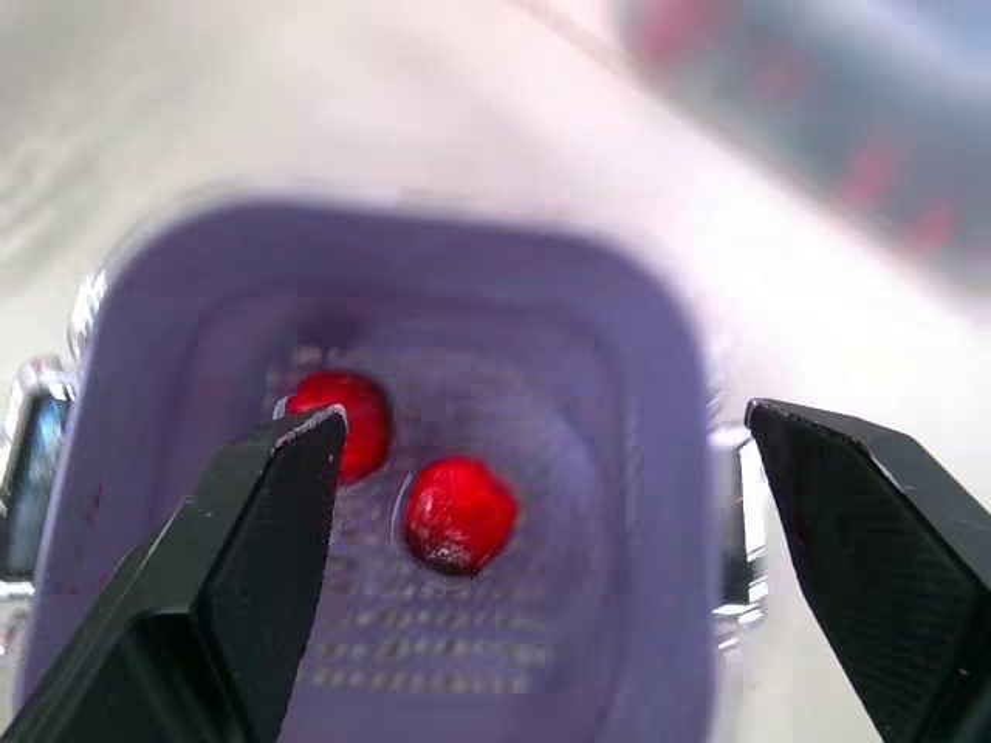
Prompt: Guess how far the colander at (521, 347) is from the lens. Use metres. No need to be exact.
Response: The camera is 0.18 metres from the colander at (521, 347).

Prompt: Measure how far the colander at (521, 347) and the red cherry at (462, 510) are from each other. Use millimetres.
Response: Roughly 51 millimetres.

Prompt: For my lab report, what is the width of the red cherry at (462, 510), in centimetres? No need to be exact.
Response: Around 3 centimetres across.

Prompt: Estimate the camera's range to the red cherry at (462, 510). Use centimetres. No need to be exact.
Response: Its depth is about 17 centimetres.

